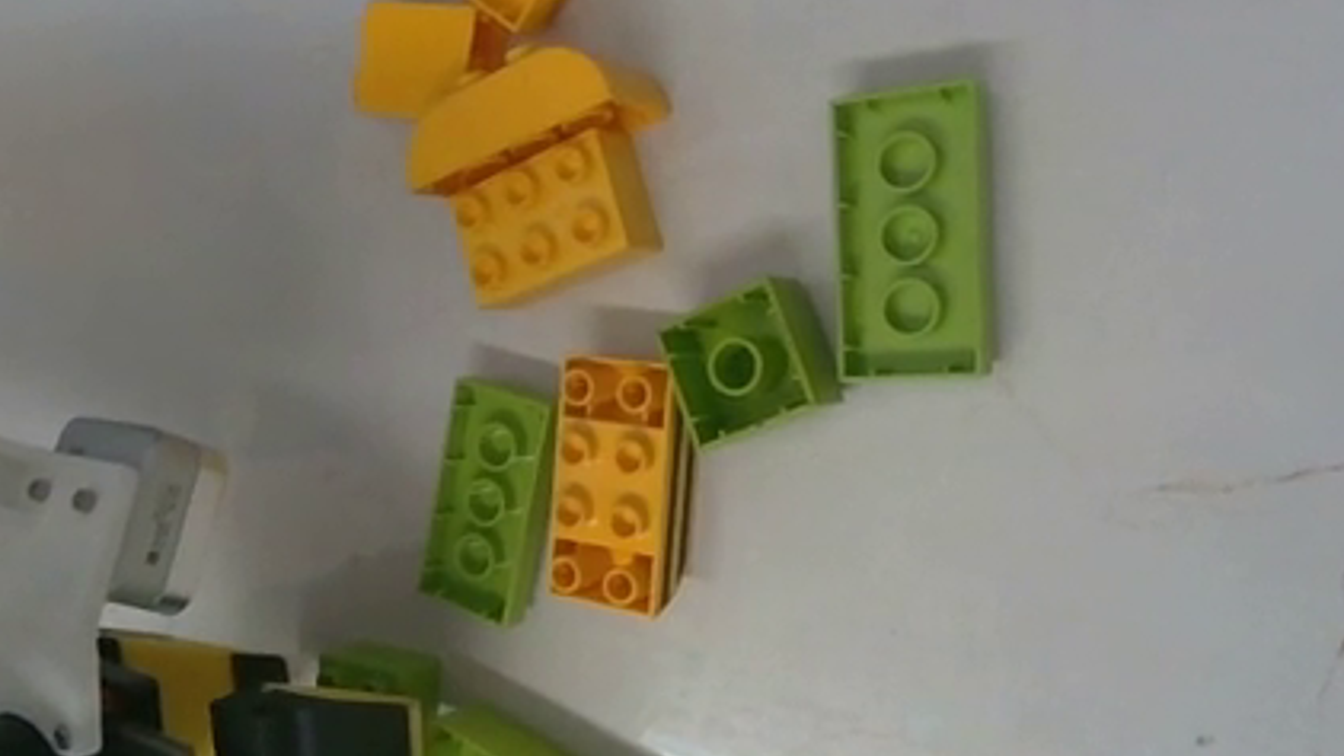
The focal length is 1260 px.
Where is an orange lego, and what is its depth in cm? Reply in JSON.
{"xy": [627, 460], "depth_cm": 31.0}
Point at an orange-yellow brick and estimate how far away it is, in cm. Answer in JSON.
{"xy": [563, 212], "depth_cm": 31.5}
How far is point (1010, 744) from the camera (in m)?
0.282
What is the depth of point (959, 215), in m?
0.271
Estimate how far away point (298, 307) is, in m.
0.395
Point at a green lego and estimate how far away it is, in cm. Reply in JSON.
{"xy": [911, 148], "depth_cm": 27.6}
